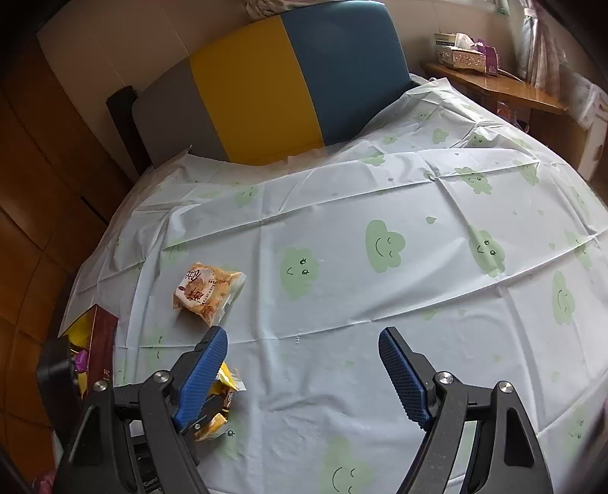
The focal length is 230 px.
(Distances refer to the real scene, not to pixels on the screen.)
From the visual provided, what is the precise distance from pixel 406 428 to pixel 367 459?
40mm

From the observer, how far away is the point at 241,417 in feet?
0.599

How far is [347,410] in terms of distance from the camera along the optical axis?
0.165 m

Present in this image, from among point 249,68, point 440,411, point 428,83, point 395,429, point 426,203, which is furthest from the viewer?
point 249,68

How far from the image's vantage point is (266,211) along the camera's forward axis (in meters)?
0.327

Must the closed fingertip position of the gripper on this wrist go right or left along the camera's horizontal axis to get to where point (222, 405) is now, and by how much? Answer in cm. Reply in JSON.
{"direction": "left", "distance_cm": 7.2}

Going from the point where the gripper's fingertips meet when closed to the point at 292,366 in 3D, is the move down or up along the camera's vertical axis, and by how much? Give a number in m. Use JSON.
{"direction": "down", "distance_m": 0.056}

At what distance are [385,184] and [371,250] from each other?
0.112 m

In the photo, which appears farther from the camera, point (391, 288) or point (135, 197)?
point (135, 197)

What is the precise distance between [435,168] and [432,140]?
252 mm

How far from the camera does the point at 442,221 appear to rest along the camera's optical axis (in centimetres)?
23.4

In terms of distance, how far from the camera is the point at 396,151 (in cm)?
48.0

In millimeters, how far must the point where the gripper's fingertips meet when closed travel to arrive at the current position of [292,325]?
98

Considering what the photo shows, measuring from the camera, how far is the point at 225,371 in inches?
7.55

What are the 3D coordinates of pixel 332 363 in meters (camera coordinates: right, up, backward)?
(0.027, -0.086, -0.192)

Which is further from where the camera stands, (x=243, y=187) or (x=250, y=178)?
(x=250, y=178)

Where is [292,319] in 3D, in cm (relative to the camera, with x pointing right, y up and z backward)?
(-0.9, -5.3, -22.8)

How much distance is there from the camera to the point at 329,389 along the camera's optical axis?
18.0 cm

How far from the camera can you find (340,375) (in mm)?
184

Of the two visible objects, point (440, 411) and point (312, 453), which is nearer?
point (440, 411)

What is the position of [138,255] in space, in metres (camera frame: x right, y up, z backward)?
(-0.328, 0.021, -0.385)

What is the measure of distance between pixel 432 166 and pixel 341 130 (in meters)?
0.551

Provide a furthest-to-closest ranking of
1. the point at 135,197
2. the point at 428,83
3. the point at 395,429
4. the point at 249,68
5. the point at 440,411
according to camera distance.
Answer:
the point at 135,197 > the point at 249,68 > the point at 428,83 > the point at 395,429 > the point at 440,411

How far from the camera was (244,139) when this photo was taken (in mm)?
764

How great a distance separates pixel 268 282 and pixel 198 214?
0.225 metres

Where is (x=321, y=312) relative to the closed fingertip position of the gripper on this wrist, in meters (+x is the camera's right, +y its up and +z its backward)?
(0.017, -0.009, -0.094)

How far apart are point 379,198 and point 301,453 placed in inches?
11.60
